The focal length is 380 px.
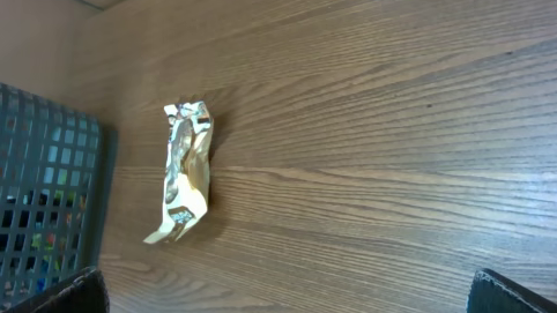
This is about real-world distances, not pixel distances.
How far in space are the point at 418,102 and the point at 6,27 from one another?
0.955m

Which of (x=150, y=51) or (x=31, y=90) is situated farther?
(x=31, y=90)

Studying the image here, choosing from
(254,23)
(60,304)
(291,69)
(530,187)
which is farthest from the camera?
(254,23)

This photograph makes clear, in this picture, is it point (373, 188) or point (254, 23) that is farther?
point (254, 23)

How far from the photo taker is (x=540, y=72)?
0.320 meters

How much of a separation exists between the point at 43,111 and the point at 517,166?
67.9 cm

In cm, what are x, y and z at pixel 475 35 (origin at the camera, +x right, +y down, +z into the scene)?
(19.3, -11.9, 36.0)

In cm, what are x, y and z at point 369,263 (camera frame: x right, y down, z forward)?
(9.4, 11.1, 38.6)

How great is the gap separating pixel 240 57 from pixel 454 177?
35.4 centimetres

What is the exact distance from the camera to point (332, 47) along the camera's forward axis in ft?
1.519

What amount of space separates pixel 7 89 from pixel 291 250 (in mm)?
507

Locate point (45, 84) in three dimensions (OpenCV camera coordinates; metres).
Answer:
(-0.587, -0.181, 0.947)

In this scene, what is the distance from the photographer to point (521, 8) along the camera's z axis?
0.338 meters

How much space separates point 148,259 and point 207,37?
37.9cm

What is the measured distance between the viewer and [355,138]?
0.421 metres

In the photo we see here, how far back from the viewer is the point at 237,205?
1.690 feet

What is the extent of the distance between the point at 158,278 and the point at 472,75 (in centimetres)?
51.7

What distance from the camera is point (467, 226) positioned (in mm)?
335

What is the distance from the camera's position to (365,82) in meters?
0.425

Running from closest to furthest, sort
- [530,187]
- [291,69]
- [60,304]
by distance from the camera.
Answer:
1. [60,304]
2. [530,187]
3. [291,69]

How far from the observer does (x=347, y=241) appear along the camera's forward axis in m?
0.405

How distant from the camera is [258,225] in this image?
0.487 m

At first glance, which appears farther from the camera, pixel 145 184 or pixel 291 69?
pixel 145 184
